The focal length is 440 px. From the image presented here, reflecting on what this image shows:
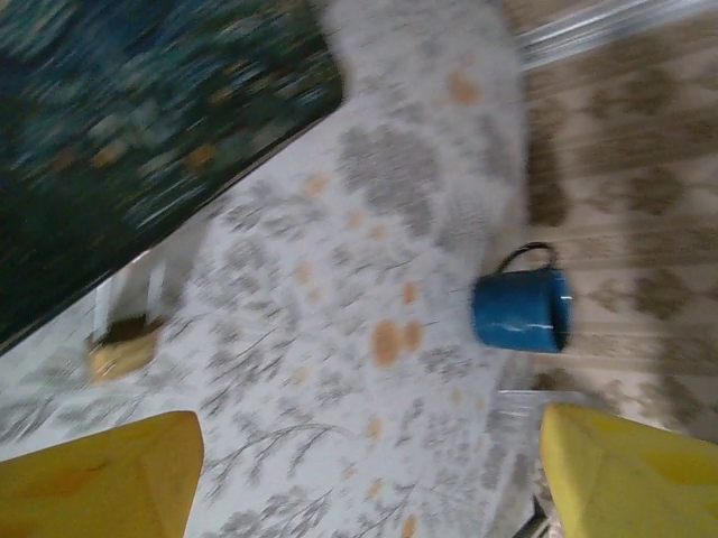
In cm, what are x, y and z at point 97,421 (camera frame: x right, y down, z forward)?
(-11.9, 6.8, 19.4)

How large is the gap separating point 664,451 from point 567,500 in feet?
0.066

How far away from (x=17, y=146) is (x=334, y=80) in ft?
0.429

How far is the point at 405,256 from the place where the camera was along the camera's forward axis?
39.1 centimetres

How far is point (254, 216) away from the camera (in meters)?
0.266

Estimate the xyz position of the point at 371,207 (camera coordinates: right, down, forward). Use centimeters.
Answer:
(0.7, -5.0, 35.7)

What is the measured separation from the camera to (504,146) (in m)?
0.591

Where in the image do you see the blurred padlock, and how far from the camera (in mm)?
(123, 345), 183 mm

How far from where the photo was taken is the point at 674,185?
57.6 cm

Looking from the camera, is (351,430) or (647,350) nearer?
(351,430)

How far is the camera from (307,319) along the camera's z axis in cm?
29.7

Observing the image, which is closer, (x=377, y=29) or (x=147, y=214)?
(x=147, y=214)

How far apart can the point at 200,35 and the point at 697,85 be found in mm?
670

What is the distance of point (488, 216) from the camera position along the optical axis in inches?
21.19

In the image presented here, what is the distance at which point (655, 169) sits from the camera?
59.1 cm

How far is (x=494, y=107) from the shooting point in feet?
1.872

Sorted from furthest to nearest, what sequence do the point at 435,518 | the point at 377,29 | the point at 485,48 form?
the point at 485,48 > the point at 435,518 > the point at 377,29

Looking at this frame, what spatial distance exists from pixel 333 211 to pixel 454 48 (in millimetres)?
296
